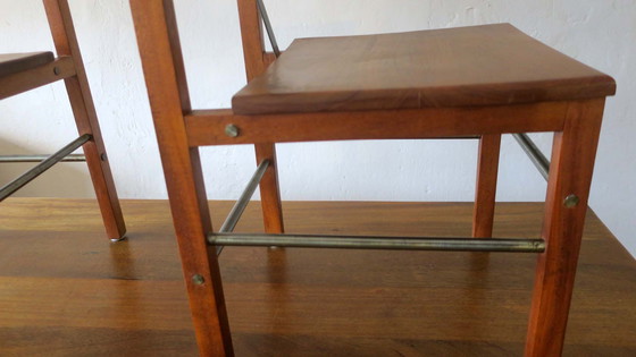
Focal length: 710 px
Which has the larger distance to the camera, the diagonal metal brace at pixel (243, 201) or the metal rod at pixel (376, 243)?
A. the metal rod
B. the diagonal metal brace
B.

